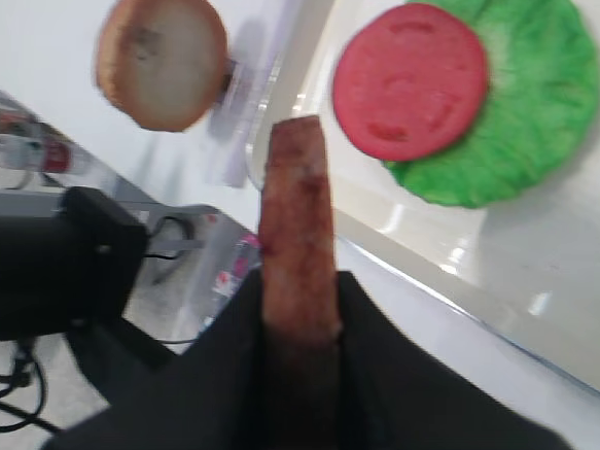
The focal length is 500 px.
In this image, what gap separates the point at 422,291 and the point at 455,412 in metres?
0.23

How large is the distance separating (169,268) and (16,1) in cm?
104.1

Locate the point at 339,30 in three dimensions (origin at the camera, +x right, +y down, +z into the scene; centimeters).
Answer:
(2.5, -12.7, 32.2)

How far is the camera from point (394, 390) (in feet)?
0.23

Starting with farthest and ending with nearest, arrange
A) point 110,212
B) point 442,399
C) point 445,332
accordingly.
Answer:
point 110,212
point 445,332
point 442,399

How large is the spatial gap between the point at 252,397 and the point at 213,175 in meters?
0.32

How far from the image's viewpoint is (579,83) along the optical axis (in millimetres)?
228

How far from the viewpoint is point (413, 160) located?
26.0 cm

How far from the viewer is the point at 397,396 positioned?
0.07 m

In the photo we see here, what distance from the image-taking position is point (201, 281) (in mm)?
1431

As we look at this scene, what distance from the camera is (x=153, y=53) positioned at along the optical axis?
1.012ft

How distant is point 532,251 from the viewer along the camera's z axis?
0.26 m

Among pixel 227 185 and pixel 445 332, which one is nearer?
pixel 445 332

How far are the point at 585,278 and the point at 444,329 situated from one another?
7.6 cm

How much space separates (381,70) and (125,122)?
265 mm

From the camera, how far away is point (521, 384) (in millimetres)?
262

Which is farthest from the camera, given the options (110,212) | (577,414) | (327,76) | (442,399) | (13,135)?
(13,135)

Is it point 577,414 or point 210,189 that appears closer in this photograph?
point 577,414

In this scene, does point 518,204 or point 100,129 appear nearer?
point 518,204

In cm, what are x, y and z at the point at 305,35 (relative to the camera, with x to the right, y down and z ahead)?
(0.3, -12.2, 32.0)

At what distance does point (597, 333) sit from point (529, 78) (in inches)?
4.91

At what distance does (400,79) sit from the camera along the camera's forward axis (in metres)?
0.26

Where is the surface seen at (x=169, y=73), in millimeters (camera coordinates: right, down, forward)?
(-85, -98, 323)
